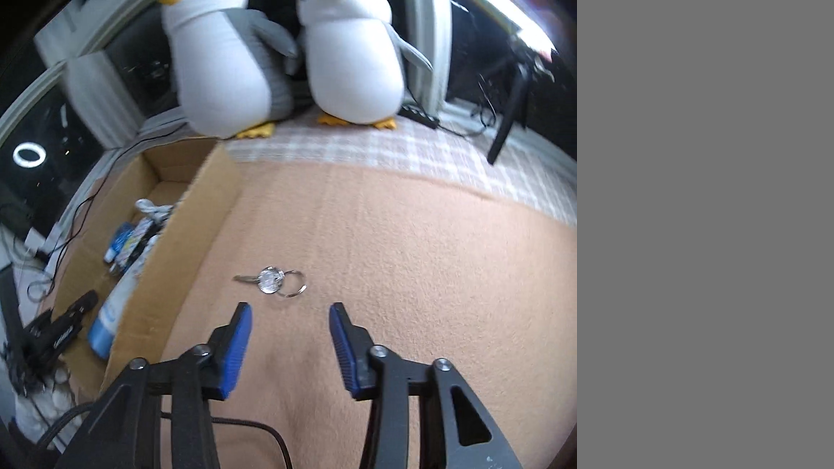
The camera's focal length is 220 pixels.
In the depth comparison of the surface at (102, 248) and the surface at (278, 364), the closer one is the surface at (278, 364).
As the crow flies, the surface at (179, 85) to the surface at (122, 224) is 9 inches.
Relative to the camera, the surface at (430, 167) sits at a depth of 8 inches.
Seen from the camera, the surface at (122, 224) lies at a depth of 9 inches.
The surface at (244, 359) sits 6 inches from the camera.
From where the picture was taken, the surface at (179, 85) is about 9 inches away.
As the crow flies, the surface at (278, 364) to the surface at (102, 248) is 10 inches.
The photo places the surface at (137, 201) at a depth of 9 inches.
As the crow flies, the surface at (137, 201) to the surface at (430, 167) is 14 inches.
